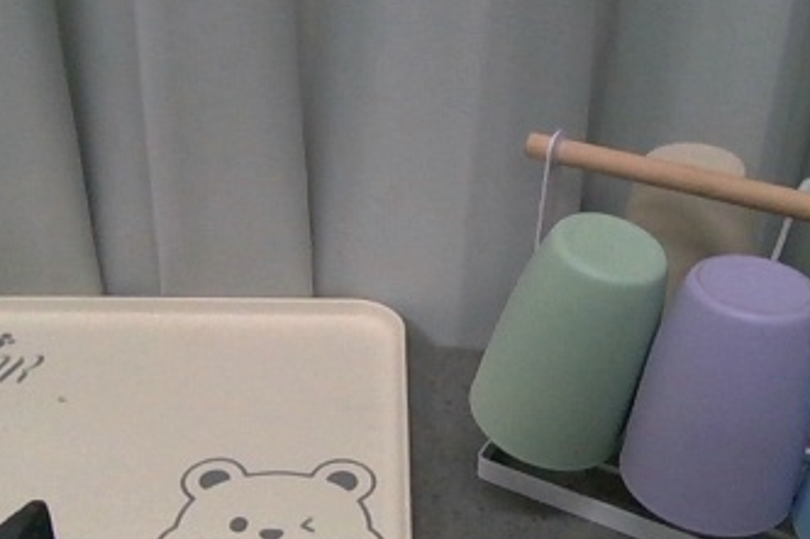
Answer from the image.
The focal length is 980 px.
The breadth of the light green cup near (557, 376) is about 2.6 inches.
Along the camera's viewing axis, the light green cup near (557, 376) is 17.1 inches out.
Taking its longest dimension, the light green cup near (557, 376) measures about 4.7 inches.
